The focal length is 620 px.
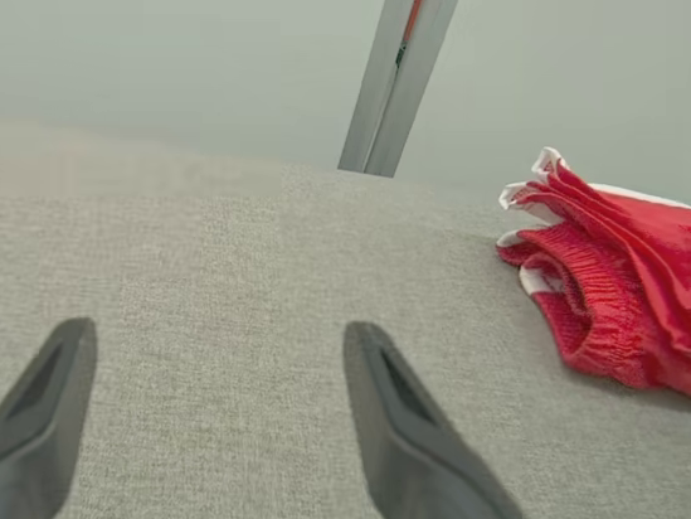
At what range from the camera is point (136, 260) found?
296 millimetres

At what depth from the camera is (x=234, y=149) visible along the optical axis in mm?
775

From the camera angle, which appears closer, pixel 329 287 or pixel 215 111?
pixel 329 287

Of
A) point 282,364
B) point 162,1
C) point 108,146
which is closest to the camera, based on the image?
point 282,364

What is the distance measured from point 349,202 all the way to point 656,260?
0.179 metres

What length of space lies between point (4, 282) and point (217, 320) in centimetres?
10.0

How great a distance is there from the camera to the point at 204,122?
0.753 meters

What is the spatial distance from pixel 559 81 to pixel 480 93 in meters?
0.091

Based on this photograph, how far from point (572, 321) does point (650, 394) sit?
0.047 meters

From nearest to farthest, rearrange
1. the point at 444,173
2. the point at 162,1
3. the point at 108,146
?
the point at 108,146 < the point at 162,1 < the point at 444,173

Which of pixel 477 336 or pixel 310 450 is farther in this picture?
pixel 477 336

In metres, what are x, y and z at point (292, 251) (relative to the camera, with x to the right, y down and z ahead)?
(-0.029, -0.005, 0.344)

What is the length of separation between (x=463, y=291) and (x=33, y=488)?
0.302 meters

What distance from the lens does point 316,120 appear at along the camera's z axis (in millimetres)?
778

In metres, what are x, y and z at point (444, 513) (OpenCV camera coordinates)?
(0.011, 0.029, 0.073)

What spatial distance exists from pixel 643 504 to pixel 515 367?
75 mm

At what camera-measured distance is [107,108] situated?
0.724m

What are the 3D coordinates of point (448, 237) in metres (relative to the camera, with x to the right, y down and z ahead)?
(0.063, -0.013, 0.413)

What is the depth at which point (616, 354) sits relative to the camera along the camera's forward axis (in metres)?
0.300

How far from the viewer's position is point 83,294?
263 millimetres

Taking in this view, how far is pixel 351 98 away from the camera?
0.773 metres

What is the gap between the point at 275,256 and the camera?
334 millimetres

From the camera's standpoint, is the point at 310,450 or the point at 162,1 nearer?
the point at 310,450
